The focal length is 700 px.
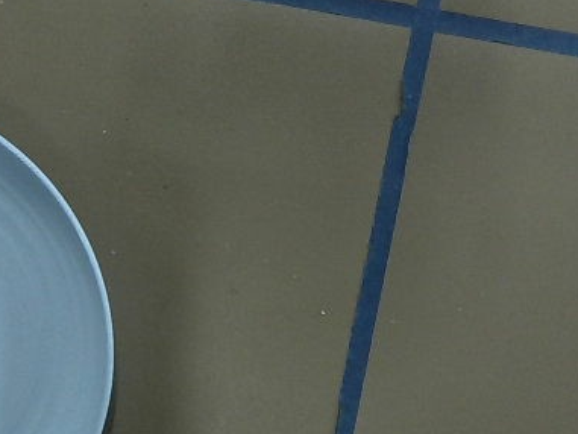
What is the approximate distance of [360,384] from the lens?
1.104 feet

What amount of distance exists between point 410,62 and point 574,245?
0.113 meters

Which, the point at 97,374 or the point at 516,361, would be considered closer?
the point at 97,374

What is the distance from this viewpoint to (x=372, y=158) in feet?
1.080

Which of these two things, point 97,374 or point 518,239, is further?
point 518,239

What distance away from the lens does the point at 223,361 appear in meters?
0.332

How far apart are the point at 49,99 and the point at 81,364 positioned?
0.124 meters

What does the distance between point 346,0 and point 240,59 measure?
0.055 metres

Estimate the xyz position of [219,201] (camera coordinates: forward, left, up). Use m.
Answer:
(0.327, 0.033, 0.007)

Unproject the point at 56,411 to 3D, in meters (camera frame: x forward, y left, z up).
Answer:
(0.321, 0.108, -0.091)

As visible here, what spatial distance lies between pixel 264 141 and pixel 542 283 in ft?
0.473

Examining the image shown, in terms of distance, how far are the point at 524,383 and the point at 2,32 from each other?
0.964 ft

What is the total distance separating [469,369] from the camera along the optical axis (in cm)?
33.9

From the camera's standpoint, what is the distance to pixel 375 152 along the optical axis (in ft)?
1.080

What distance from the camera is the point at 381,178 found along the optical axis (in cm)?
33.0

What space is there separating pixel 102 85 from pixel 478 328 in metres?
0.209

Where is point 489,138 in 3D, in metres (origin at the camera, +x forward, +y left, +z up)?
(0.332, -0.092, 0.036)

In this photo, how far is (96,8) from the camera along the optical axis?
1.039 feet

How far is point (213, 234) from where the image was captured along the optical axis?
32.8 cm

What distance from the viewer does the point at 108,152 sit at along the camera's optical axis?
1.057ft
